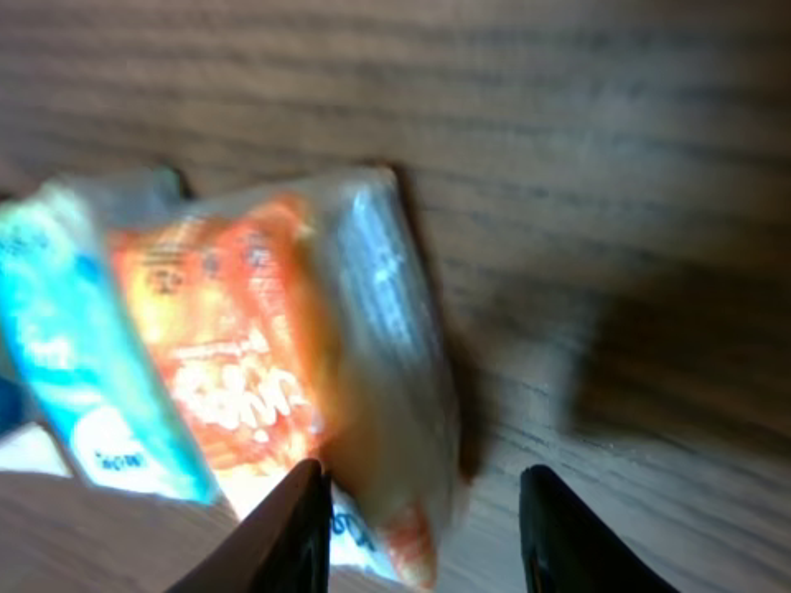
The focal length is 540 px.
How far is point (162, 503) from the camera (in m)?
0.184
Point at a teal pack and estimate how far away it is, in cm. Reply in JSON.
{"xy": [32, 244], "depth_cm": 10.7}
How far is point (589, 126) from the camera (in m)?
0.081
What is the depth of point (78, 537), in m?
0.230
